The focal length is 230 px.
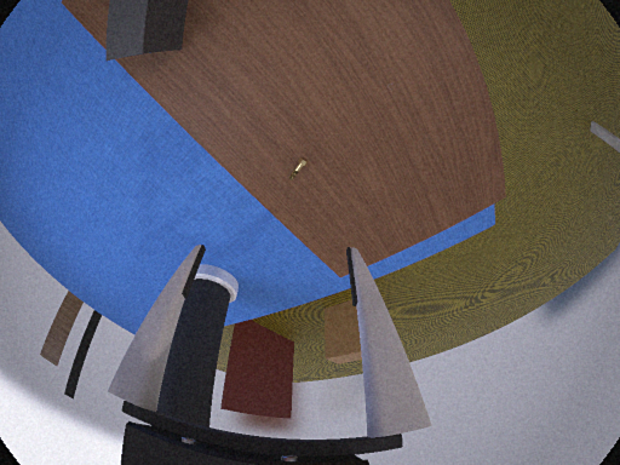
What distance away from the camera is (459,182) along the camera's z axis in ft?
0.74

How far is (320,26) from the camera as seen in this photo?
13.0 cm

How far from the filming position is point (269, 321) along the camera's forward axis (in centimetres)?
220.6

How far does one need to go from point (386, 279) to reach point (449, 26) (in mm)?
1721

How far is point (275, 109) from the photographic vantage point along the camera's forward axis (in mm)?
182

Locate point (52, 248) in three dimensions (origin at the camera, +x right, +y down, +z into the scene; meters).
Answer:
(-0.682, 0.043, 0.334)

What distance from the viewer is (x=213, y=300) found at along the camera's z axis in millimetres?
304

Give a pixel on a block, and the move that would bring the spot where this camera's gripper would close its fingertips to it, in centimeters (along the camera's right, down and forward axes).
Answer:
(151, 35), offset (-8.7, -14.6, -4.5)

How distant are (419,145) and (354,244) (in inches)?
5.78

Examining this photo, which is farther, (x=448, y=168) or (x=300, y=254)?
(x=300, y=254)

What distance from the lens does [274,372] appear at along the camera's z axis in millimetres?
2086

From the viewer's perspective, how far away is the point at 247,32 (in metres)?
0.13

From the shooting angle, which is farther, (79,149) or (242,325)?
(242,325)

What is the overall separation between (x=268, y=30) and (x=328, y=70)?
0.06 m

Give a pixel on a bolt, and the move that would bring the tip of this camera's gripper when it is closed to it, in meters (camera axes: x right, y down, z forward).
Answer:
(298, 167), offset (0.011, -0.072, 0.079)

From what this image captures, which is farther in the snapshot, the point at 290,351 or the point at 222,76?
the point at 290,351

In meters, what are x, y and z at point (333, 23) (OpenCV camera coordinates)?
(0.019, -0.164, 0.129)

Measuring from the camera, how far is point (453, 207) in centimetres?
24.9

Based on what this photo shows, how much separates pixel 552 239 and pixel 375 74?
2660 millimetres
